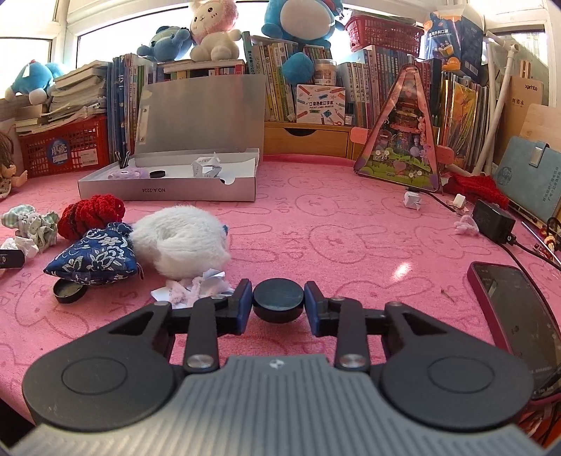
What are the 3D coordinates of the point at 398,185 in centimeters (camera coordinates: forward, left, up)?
(47.8, -24.0, 7.6)

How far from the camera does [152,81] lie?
534 millimetres

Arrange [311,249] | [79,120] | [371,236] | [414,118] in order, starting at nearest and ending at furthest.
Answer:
[311,249]
[371,236]
[414,118]
[79,120]

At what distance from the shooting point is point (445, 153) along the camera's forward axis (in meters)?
0.43

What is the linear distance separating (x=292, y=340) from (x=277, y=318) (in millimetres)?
39

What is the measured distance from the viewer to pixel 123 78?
0.49m

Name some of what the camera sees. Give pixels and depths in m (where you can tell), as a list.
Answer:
- grey box [168, 193]: 0.344 m
- phone [515, 309]
- black round disc [278, 296]: 0.130 m

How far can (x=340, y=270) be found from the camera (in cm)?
22.2

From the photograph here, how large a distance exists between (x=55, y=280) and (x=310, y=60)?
0.64 meters

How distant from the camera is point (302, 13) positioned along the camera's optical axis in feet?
1.66

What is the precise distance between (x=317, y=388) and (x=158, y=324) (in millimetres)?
52

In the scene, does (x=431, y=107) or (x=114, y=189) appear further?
(x=431, y=107)

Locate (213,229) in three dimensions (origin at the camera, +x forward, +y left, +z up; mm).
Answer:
(210, 52, -5)

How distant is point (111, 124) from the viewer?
53.4 centimetres

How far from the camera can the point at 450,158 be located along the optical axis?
435 millimetres

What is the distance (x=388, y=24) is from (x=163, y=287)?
765mm

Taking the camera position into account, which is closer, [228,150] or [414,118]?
[414,118]

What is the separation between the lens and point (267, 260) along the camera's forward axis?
232 mm
